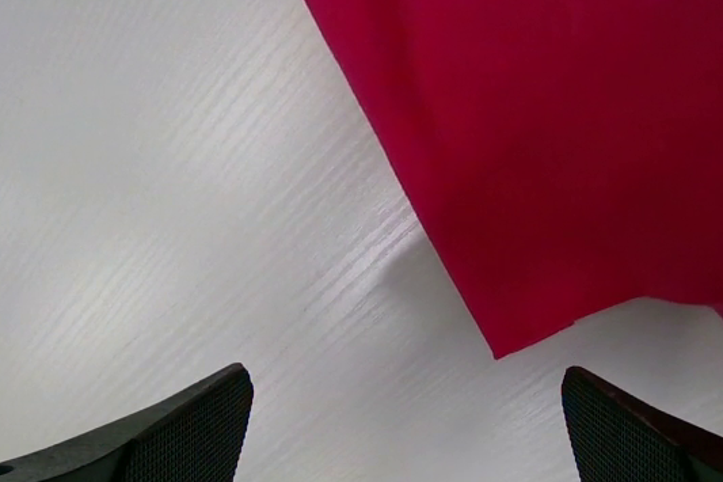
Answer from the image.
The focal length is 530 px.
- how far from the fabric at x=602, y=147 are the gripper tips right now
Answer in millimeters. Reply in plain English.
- About 85mm.
